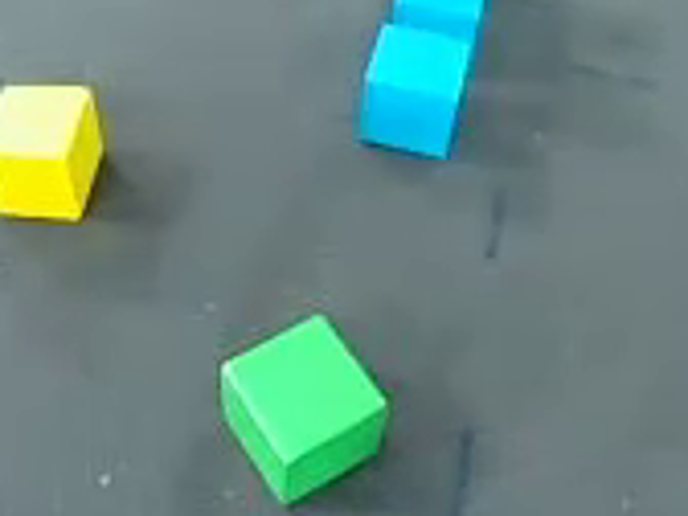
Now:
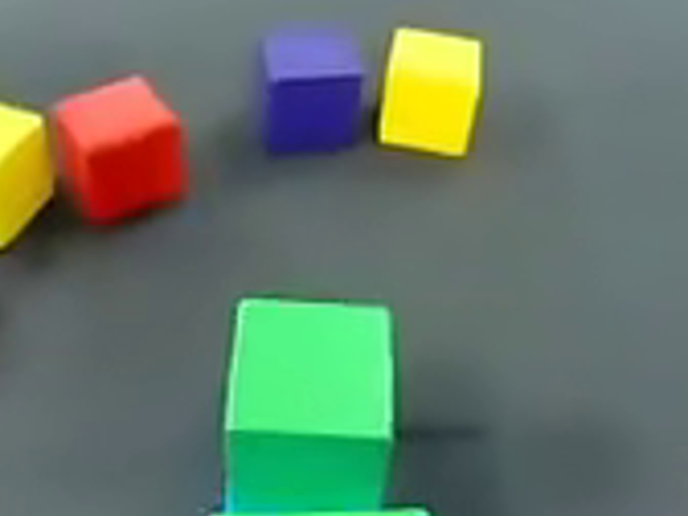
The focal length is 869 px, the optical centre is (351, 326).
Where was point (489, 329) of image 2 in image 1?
out of view
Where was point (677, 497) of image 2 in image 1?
[677, 66]
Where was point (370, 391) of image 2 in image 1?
out of view
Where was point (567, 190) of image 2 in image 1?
out of view
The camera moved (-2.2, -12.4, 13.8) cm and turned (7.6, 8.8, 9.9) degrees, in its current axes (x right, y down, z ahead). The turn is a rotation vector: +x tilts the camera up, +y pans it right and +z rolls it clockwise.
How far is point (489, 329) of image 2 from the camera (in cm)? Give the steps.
Match in image 1: out of view, so can't triangulate
Depth by eye ≈ 24.7 cm
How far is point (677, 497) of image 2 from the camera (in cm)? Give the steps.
Match in image 1: (677, 66)
Lens distortion: too large to triangulate
Depth by eye ≈ 21.5 cm
